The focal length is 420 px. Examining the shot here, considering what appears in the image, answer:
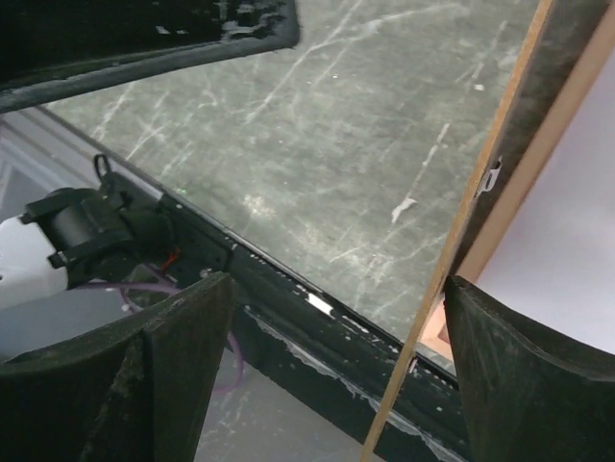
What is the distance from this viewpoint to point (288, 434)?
19.33 inches

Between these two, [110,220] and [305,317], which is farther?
[305,317]

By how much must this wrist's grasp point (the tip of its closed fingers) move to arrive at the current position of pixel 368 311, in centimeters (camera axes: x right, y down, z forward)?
(5.5, 6.7, 29.0)

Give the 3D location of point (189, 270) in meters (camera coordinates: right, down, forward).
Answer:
(-0.139, 0.048, 0.517)

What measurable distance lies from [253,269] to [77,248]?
175 millimetres

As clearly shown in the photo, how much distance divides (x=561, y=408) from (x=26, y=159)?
0.701m

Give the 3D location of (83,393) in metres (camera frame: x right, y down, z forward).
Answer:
(-0.036, 0.026, 0.071)

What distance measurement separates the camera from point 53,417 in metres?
0.065

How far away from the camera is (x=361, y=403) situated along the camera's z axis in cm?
44.7

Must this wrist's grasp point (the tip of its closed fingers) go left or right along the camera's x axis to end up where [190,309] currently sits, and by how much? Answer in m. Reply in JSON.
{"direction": "left", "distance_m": 0.041}

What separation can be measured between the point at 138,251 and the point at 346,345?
0.790 feet

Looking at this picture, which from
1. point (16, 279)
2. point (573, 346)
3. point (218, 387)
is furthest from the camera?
point (218, 387)

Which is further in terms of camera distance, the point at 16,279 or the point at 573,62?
the point at 16,279

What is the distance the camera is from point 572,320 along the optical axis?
0.359 meters

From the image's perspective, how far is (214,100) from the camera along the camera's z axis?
0.485 m

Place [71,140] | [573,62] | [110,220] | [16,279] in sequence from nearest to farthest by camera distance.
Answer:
[573,62] → [16,279] → [110,220] → [71,140]

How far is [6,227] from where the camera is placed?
1.234 feet

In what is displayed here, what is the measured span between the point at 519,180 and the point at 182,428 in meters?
0.340

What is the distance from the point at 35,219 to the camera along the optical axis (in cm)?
38.9

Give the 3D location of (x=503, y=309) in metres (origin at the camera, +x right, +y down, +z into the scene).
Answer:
(0.050, 0.020, 0.102)

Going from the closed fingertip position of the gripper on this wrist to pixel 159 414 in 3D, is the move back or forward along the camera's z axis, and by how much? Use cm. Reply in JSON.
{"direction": "back", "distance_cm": 5.1}

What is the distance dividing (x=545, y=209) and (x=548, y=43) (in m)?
0.146

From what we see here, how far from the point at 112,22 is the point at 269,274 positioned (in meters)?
0.400

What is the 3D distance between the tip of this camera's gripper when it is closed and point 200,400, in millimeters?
57

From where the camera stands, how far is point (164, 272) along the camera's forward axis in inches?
20.84

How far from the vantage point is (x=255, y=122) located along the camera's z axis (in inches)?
18.40
